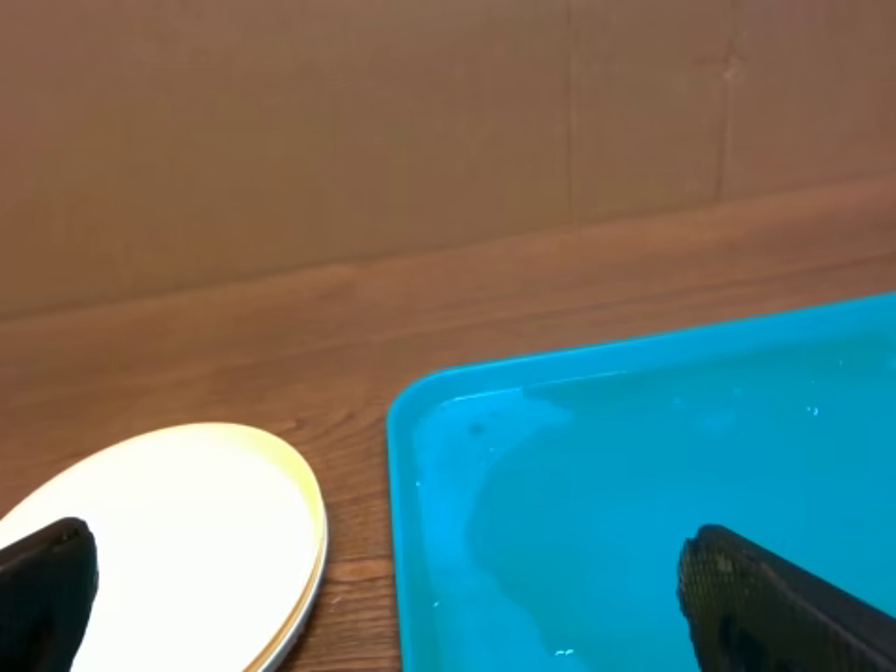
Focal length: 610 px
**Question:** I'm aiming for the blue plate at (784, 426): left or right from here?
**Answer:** right

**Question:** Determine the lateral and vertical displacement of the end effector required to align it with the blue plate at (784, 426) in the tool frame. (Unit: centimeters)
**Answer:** right by 21.0 cm, down by 11.1 cm

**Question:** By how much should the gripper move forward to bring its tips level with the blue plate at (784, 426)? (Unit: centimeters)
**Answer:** 19.7 cm

